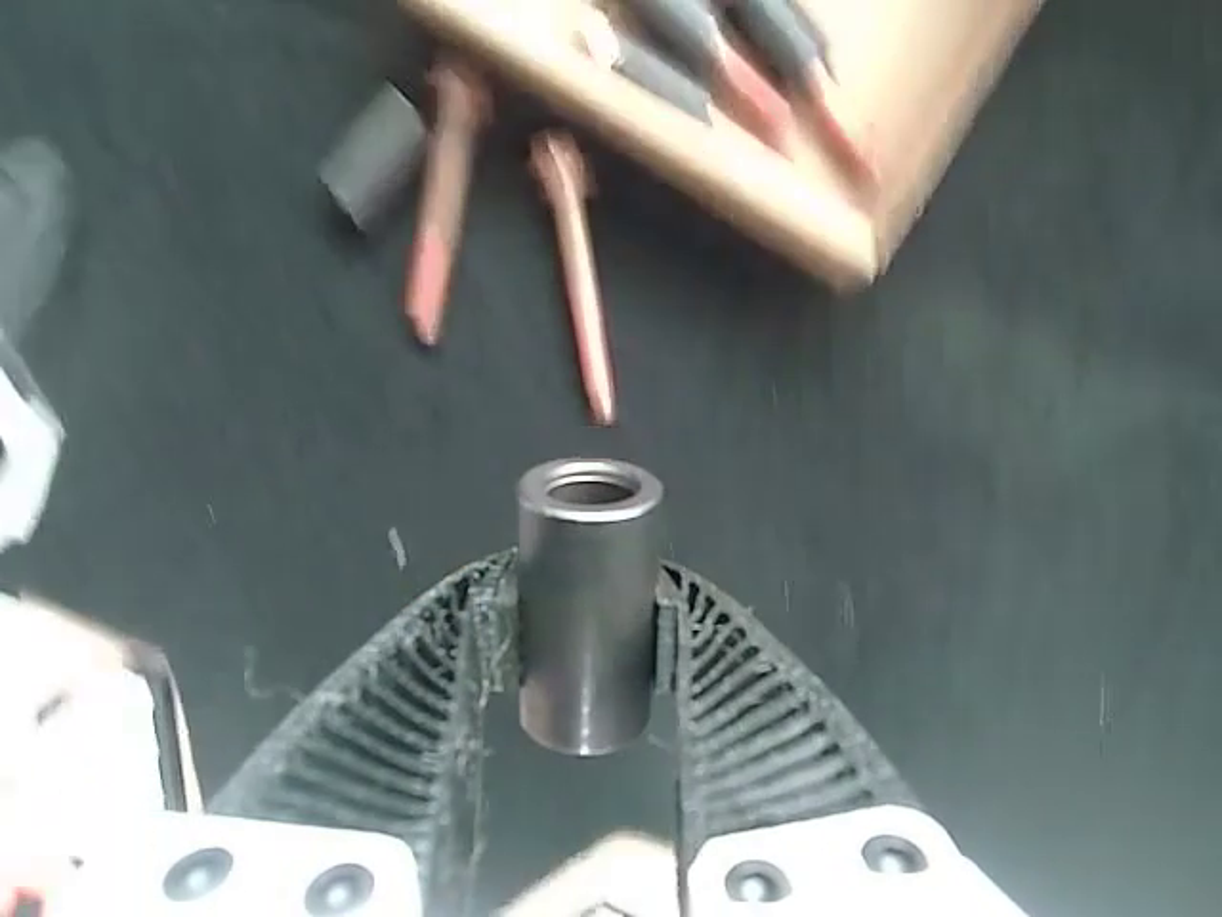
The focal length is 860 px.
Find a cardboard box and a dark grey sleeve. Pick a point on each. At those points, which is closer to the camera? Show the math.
Cardboard box: pixel (802, 191), depth: about 24.0 cm
Dark grey sleeve: pixel (587, 633), depth: about 11.7 cm
Compare the depths: 11.7 < 24.0
Closer: dark grey sleeve
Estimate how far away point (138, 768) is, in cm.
27.9
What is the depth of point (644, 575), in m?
0.119
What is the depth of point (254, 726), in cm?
29.5
